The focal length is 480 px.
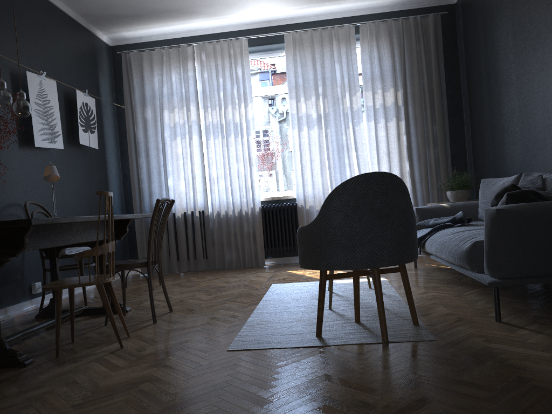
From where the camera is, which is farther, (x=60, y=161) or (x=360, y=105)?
(x=360, y=105)

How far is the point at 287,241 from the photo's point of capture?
5786 millimetres

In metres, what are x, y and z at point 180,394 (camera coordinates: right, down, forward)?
(-0.36, 0.68, 1.82)

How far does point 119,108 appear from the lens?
6139 mm

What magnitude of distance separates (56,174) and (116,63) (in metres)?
3.04

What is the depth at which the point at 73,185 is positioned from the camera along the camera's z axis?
4.95m

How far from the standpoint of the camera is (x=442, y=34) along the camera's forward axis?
570 centimetres

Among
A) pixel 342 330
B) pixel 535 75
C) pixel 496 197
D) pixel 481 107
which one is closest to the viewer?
pixel 342 330

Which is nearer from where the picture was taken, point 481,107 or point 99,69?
point 481,107

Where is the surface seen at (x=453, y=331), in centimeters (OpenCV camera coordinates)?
(88, 58, 236)

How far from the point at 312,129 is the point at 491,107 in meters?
1.94

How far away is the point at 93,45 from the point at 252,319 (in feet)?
14.1

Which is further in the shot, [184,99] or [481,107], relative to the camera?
[184,99]

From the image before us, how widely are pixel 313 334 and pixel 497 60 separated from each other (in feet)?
11.4

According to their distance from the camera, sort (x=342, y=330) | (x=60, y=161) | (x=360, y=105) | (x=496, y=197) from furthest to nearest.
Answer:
1. (x=360, y=105)
2. (x=60, y=161)
3. (x=496, y=197)
4. (x=342, y=330)

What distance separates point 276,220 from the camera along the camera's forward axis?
5.84 meters

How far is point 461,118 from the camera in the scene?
5.70 meters

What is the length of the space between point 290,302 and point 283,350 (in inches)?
44.6

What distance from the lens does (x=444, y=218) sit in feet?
13.3

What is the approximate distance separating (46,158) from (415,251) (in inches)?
143

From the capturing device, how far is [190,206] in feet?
19.4

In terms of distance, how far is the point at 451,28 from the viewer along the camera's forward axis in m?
5.69

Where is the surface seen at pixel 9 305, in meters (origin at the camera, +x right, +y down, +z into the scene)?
(-2.13, 0.73, 3.84)
